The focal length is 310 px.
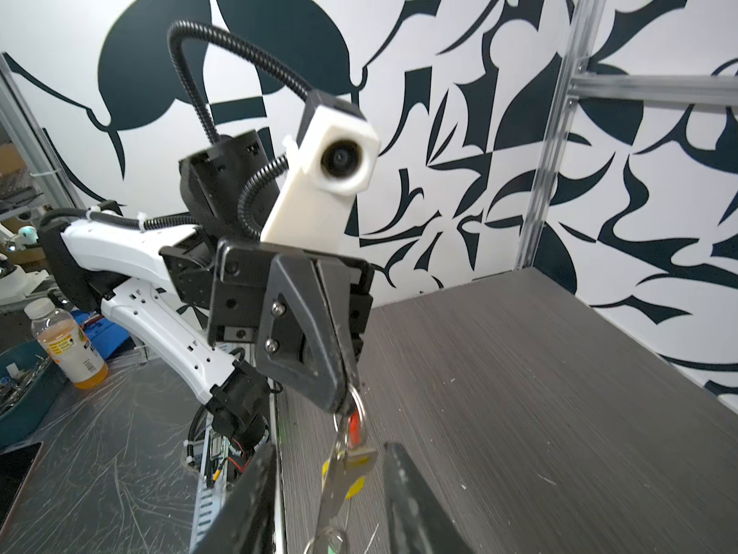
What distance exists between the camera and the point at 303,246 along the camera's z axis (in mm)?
190

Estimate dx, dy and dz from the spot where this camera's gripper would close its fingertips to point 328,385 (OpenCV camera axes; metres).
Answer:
(-0.004, -0.009, 0.033)

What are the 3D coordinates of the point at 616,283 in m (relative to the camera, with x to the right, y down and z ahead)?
(0.517, 0.013, 0.728)

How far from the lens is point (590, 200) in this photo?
750mm

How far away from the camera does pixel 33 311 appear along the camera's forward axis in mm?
502

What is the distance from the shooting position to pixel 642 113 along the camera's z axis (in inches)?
24.75

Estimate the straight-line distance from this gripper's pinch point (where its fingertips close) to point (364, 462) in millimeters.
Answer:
43

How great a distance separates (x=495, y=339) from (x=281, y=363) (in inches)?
24.30

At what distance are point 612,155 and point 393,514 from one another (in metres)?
0.821

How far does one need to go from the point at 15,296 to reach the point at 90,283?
0.850 meters

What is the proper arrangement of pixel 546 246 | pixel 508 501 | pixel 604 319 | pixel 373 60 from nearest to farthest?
pixel 508 501 → pixel 373 60 → pixel 604 319 → pixel 546 246

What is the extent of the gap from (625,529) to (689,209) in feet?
1.589

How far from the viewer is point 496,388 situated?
593mm

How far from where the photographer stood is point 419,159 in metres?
0.711

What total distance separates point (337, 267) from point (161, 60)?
54.9 centimetres

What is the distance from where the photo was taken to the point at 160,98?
1.627 ft

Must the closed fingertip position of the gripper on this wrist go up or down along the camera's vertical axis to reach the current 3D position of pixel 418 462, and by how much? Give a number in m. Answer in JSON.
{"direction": "down", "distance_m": 0.218}

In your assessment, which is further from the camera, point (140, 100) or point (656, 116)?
point (656, 116)

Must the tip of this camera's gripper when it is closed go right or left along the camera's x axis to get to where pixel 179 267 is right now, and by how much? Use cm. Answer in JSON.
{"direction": "left", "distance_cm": 18.1}

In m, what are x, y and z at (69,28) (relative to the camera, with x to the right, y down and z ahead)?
(-0.454, -0.354, 0.419)

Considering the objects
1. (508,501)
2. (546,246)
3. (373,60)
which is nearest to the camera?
(508,501)

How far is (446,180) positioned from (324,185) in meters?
0.655

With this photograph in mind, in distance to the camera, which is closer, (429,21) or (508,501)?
(508,501)

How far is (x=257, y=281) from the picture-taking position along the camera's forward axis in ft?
0.546

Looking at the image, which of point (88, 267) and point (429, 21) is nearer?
point (88, 267)

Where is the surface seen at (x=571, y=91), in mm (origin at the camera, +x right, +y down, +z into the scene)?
(417, -364, 713)

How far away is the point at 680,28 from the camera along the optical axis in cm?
56.0
